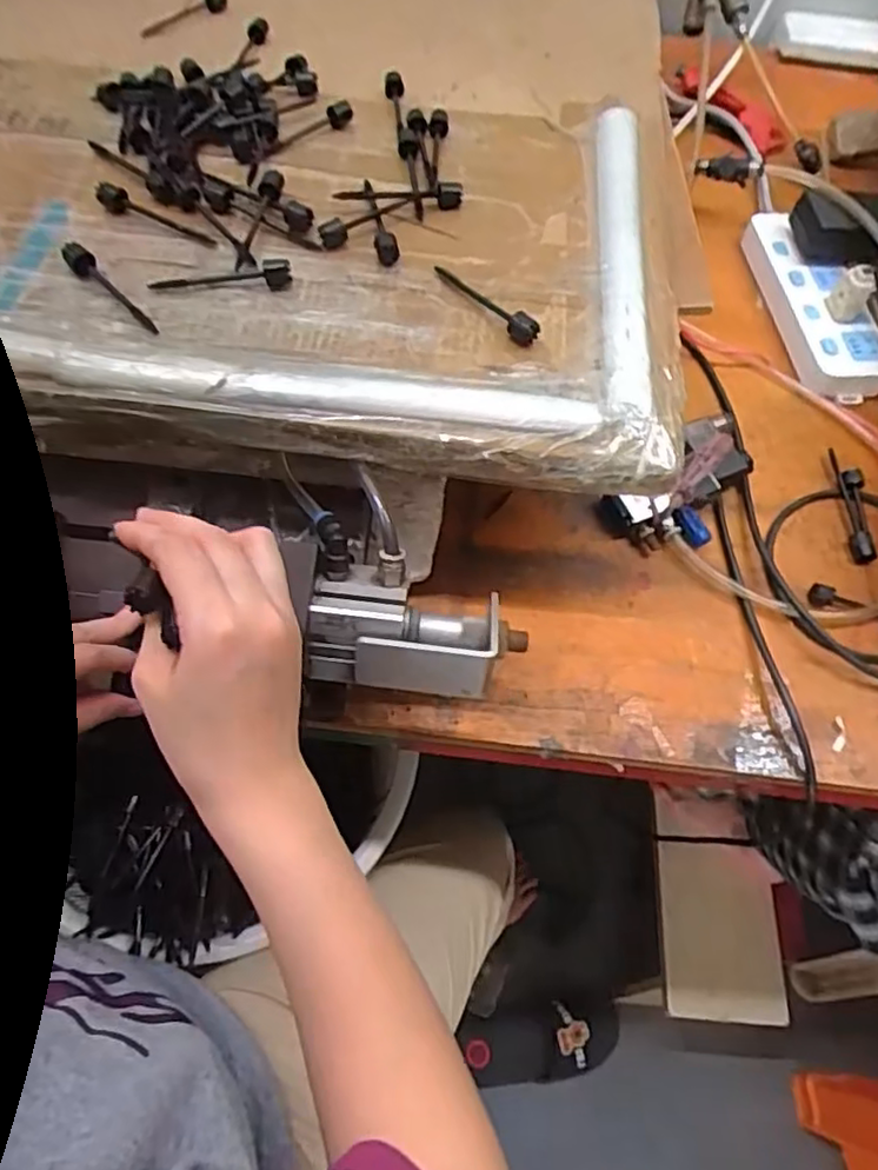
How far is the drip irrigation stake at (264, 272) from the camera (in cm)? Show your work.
Edges: (149, 283), (292, 282)
True size ≈ 9.0 cm
Size in the image = sqrt((292 - 149)^2 + (283 - 282)^2) = 143 px
Focal length ≈ 740 px
Depth = focal length * true size / size in the image = 740 * 9.0 / 143 = 46.6 cm
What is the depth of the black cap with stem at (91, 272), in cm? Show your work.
Edges: (63, 244), (155, 336)
True size ≈ 7.9 cm
Size in the image = sqrt((155 - 63)^2 + (336 - 244)^2) = 130 px
Depth = focal length * true size / size in the image = 740 * 7.9 / 130 = 45.0 cm
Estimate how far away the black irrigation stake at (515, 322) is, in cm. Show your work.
Edges: (438, 266), (533, 345)
True size ≈ 7.7 cm
Size in the image = sqrt((533 - 438)^2 + (345 - 266)^2) = 124 px
Depth = focal length * true size / size in the image = 740 * 7.7 / 124 = 46.0 cm
